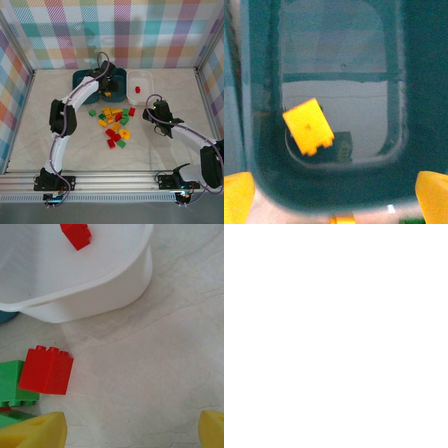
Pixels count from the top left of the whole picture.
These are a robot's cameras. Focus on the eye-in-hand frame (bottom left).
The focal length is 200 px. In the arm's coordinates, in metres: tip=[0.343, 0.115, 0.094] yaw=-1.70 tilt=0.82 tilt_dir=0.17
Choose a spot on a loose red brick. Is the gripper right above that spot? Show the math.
Loose red brick: at (48, 371)
Where the gripper would land: (160, 417)
Gap right in the image ≈ -0.093 m
Gap up in the image ≈ 0.039 m
Image right, in the arm's axes = (cos(yaw), sin(yaw)) = (cos(-1.70), sin(-1.70)) = (-0.129, -0.992)
Image up, in the arm's axes = (-sin(yaw), cos(yaw)) = (0.992, -0.129)
Move = gap right × image right + gap up × image up = -0.093 × (-0.129, -0.992) + 0.039 × (0.992, -0.129) = (0.051, 0.087) m
New position = tip + move = (0.343, 0.115) + (0.051, 0.087) = (0.394, 0.202) m
Length of the move = √(0.051² + 0.087²) = 0.101 m
Lined up (within 0.02 m)? 0.101 ≥ 0.02, so no
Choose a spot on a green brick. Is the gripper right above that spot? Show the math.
Green brick: at (11, 382)
Where the gripper would land: (160, 417)
Gap right in the image ≈ -0.133 m
Gap up in the image ≈ 0.031 m
Image right, in the arm's axes = (cos(yaw), sin(yaw)) = (cos(-1.70), sin(-1.70)) = (-0.129, -0.992)
Image up, in the arm's axes = (-sin(yaw), cos(yaw)) = (0.992, -0.129)
Move = gap right × image right + gap up × image up = -0.133 × (-0.129, -0.992) + 0.031 × (0.992, -0.129) = (0.048, 0.128) m
New position = tip + move = (0.343, 0.115) + (0.048, 0.128) = (0.391, 0.243) m
Length of the move = √(0.048² + 0.128²) = 0.137 m
Lined up (within 0.02 m)? 0.137 ≥ 0.02, so no
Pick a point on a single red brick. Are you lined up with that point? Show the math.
Single red brick: at (76, 234)
Where the gripper would land: (160, 417)
Gap right in the image ≈ -0.080 m
Gap up in the image ≈ 0.196 m
Image right, in the arm's axes = (cos(yaw), sin(yaw)) = (cos(-1.70), sin(-1.70)) = (-0.129, -0.992)
Image up, in the arm's axes = (-sin(yaw), cos(yaw)) = (0.992, -0.129)
Move = gap right × image right + gap up × image up = -0.080 × (-0.129, -0.992) + 0.196 × (0.992, -0.129) = (0.205, 0.054) m
New position = tip + move = (0.343, 0.115) + (0.205, 0.054) = (0.548, 0.169) m
Length of the move = √(0.205² + 0.054²) = 0.212 m
Lined up (within 0.02 m)? 0.212 ≥ 0.02, so no
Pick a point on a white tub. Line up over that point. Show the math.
White tub: at (95, 295)
Where the gripper would land: (160, 417)
Gap right in the image ≈ -0.039 m
Gap up in the image ≈ 0.094 m
Image right, in the arm's axes = (cos(yaw), sin(yaw)) = (cos(-1.70), sin(-1.70)) = (-0.129, -0.992)
Image up, in the arm's axes = (-sin(yaw), cos(yaw)) = (0.992, -0.129)
Move = gap right × image right + gap up × image up = -0.039 × (-0.129, -0.992) + 0.094 × (0.992, -0.129) = (0.098, 0.027) m
New position = tip + move = (0.343, 0.115) + (0.098, 0.027) = (0.441, 0.142) m
Length of the move = √(0.098² + 0.027²) = 0.102 m
Lined up before moving (within 0.02 m)? 0.102 ≥ 0.02, so no
